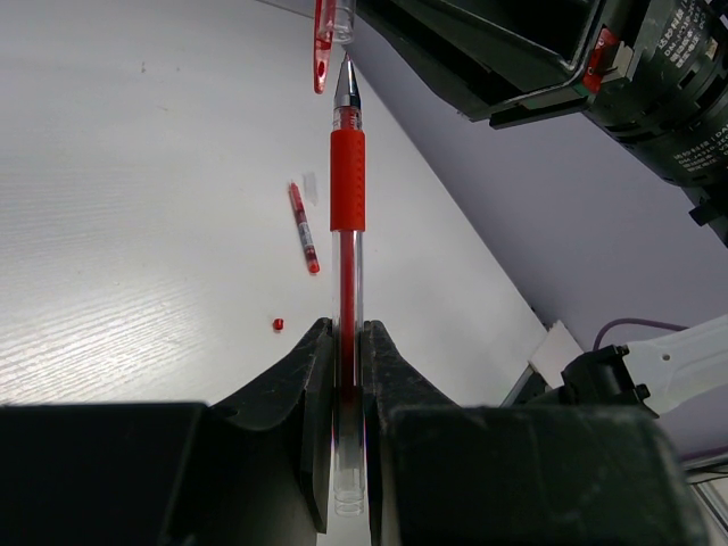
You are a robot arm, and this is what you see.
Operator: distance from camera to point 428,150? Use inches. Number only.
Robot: 33.2
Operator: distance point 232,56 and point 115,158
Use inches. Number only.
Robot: 10.8
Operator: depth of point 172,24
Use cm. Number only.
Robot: 52.1
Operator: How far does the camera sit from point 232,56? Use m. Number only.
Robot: 0.567
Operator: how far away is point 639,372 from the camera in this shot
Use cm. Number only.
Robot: 43.6
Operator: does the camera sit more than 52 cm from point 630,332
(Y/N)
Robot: Y
